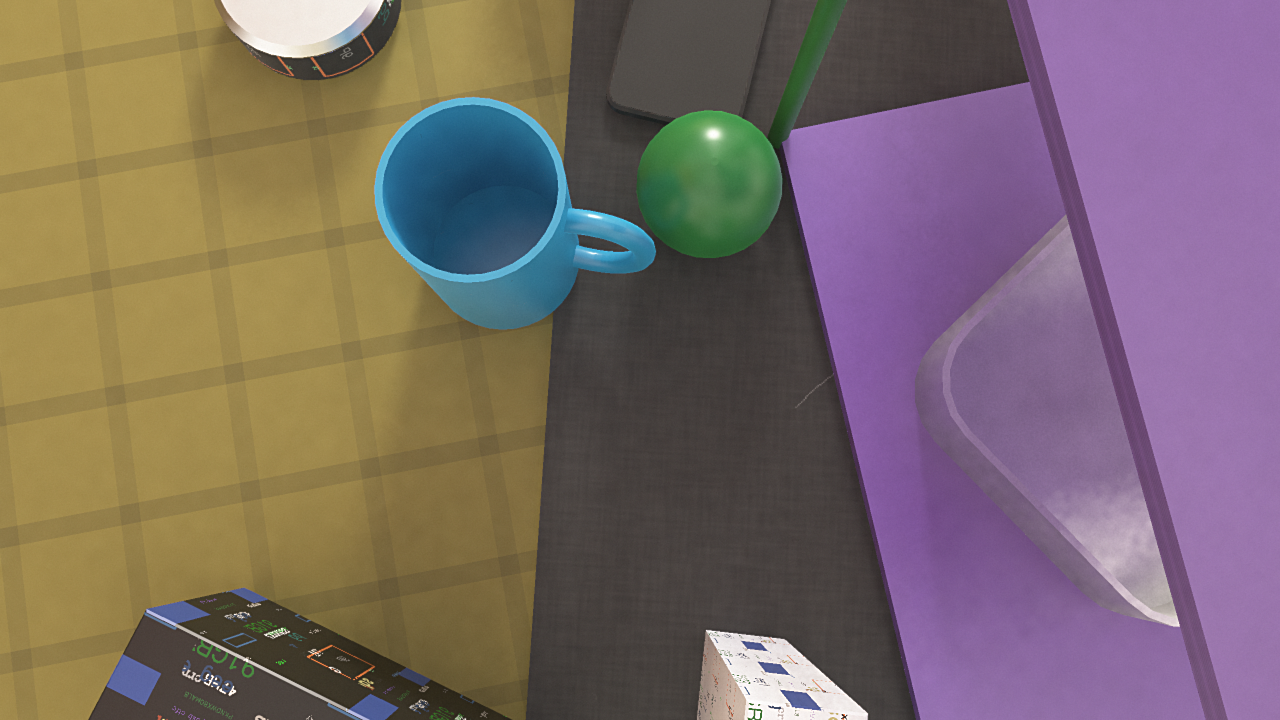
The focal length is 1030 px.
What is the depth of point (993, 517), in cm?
47.8
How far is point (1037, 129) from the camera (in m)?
0.50
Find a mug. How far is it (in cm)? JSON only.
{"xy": [492, 212], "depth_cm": 50.1}
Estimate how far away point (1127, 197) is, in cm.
22.0
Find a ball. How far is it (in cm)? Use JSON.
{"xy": [709, 184], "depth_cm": 44.0}
